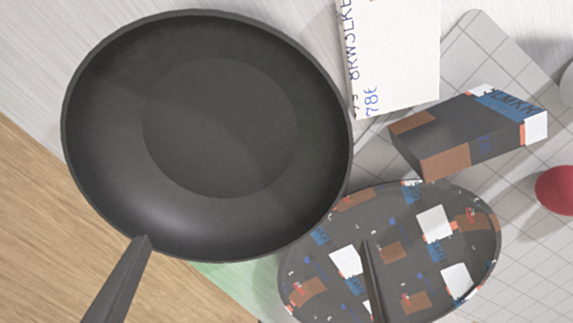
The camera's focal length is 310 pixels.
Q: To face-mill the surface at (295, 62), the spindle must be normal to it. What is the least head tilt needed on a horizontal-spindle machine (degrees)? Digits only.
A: 41
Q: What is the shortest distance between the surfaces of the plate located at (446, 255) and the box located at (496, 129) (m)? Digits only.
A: 0.02
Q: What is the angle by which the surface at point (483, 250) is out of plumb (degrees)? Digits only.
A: 59
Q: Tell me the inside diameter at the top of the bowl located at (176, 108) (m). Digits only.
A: 0.16
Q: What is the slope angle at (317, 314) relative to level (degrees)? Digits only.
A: 27
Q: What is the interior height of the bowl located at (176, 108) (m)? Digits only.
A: 0.04
